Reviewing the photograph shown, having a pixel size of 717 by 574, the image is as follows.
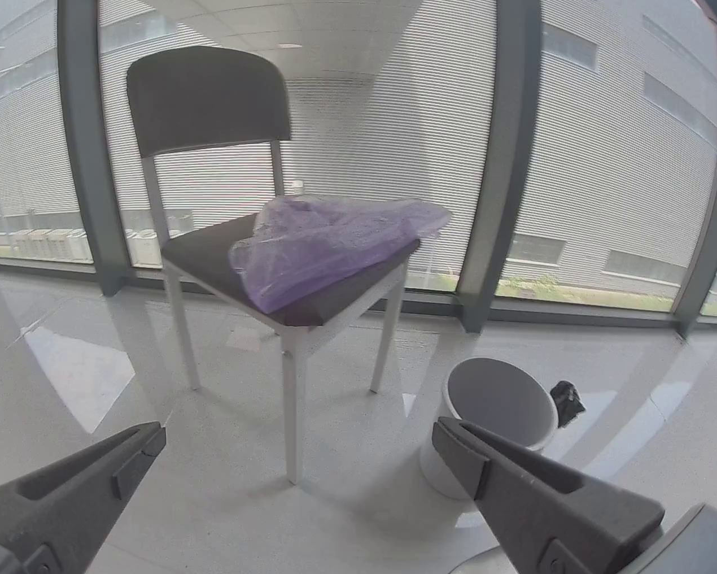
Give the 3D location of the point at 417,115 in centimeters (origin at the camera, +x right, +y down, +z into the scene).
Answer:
(20.2, -52.8, 84.1)

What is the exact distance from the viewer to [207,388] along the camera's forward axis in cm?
66.9

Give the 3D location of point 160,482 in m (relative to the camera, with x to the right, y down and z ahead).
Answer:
(-0.381, 0.409, 0.436)

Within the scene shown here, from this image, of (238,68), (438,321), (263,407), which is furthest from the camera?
(438,321)

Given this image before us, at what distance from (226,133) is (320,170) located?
450mm

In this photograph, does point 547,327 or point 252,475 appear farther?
point 547,327

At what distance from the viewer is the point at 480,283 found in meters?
0.99

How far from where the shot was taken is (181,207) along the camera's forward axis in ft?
3.08

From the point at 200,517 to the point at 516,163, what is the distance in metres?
1.15

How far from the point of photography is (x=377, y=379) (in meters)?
0.75

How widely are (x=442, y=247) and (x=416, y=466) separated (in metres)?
0.73

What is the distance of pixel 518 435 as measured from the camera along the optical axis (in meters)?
0.56

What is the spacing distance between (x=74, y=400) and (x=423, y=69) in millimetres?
1389

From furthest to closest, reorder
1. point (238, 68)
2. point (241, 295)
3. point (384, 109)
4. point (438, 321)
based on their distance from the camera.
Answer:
point (438, 321) > point (384, 109) > point (238, 68) > point (241, 295)

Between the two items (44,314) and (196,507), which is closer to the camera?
(196,507)

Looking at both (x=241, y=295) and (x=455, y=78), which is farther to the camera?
(x=455, y=78)

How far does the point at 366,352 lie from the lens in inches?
35.05

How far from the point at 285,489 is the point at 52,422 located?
2.043ft

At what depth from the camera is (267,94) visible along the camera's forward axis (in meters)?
0.54

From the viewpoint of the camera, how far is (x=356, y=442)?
626 mm

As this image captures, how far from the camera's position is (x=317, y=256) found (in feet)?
1.16

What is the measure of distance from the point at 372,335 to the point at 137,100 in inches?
34.73

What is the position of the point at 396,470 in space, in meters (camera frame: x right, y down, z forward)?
(0.096, 0.392, 0.578)
